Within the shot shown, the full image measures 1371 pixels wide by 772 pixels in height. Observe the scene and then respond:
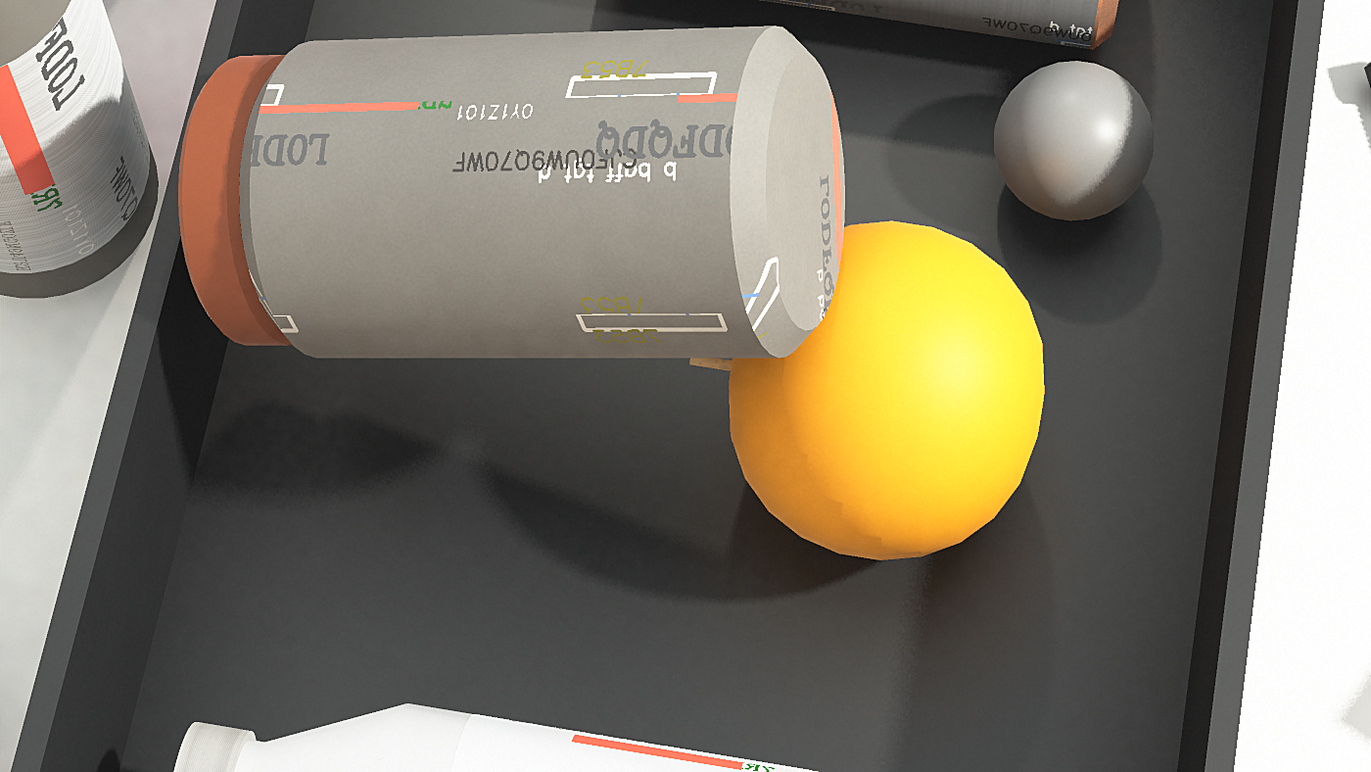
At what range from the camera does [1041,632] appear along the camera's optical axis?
826 mm

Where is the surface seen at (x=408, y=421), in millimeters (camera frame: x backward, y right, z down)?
(-850, -69, 9)

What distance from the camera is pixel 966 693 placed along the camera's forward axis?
32.27 inches

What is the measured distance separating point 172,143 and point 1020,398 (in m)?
0.242

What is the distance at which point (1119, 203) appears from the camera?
85.2cm

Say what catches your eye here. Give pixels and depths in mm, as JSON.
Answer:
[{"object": "ball", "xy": [1073, 140], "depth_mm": 837}]

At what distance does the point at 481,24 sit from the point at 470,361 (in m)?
0.097

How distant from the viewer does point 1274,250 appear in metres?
0.786

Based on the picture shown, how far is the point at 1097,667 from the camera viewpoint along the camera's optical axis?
82.2 cm

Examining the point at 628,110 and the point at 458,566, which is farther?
the point at 458,566

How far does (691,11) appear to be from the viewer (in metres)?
0.896

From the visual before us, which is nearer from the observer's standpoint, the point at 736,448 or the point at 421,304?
the point at 421,304

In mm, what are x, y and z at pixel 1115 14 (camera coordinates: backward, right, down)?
(-859, 108, -93)

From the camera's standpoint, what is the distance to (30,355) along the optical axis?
0.862 m

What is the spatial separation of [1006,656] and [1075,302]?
9.6 cm

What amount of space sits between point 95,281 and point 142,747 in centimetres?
12.6

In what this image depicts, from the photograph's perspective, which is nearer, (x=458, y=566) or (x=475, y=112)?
(x=475, y=112)

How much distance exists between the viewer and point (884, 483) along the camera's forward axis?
775 mm
